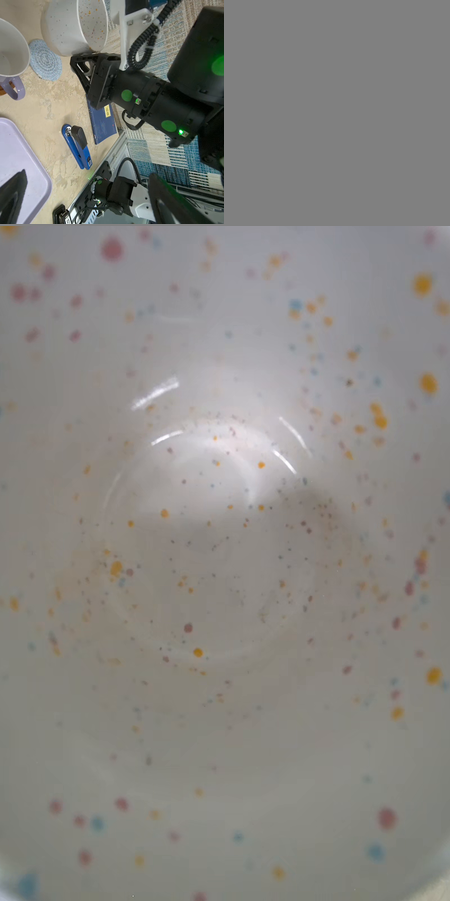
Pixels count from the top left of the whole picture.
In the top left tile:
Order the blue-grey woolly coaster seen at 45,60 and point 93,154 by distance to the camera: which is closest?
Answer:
the blue-grey woolly coaster seen at 45,60
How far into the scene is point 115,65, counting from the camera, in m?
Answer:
0.160 m
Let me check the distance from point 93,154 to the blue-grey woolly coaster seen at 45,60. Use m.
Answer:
0.334 m
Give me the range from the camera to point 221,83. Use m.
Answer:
0.121 m
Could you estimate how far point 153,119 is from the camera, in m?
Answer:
0.167 m
